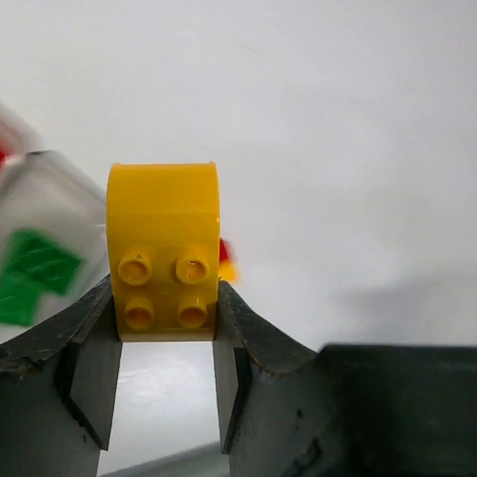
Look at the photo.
Report the longest visible dimension of the yellow lego seen at (162, 208). A rough figure will do.
Answer: Approx. 6 cm
distance camera the yellow lego seen at (162, 208)
A rough figure will do.
Answer: Approx. 11 cm
How wide must the gripper open to fit around the yellow lego seen at (162, 208)? A rough figure will do.
Answer: Approx. 3 cm
